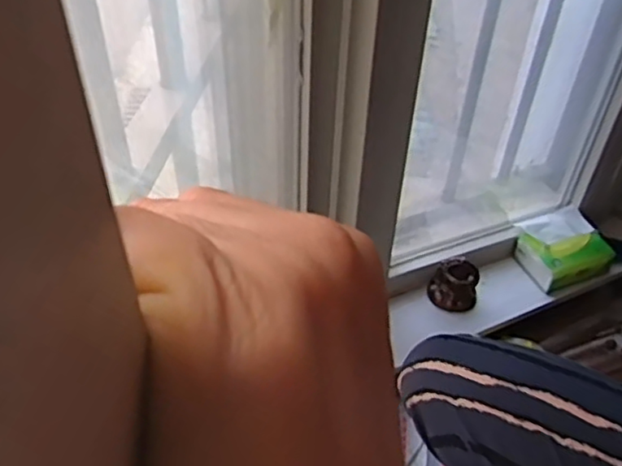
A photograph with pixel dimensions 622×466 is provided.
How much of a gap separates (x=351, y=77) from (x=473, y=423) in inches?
14.97

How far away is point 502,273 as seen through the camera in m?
1.080

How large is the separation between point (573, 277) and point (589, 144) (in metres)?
0.245

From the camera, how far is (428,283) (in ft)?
3.461

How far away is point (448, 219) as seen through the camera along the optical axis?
1167 millimetres

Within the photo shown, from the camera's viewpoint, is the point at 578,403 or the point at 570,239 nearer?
the point at 578,403

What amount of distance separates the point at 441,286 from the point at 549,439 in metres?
0.414

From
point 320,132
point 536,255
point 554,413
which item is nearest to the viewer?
point 554,413

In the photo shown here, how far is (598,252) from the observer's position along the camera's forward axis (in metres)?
1.058

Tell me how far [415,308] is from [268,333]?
98.5 centimetres

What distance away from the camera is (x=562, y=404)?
2.111 feet

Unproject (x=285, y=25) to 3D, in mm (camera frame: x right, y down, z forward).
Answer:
(-22, -183, 569)

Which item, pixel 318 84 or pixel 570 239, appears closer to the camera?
pixel 318 84

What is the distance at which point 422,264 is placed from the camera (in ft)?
3.456

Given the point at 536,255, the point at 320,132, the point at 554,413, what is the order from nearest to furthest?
the point at 554,413, the point at 320,132, the point at 536,255

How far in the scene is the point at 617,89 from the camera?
105.1 centimetres

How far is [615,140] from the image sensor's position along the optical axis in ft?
3.653

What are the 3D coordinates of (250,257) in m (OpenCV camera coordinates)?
(-0.009, 0.004, 0.099)

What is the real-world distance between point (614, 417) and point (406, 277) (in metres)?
0.455

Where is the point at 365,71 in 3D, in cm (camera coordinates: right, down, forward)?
(5.6, -16.6, 66.0)

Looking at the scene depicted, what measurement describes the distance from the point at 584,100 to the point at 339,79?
0.597 m

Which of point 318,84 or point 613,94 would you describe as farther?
point 613,94

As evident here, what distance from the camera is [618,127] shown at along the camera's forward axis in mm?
1096
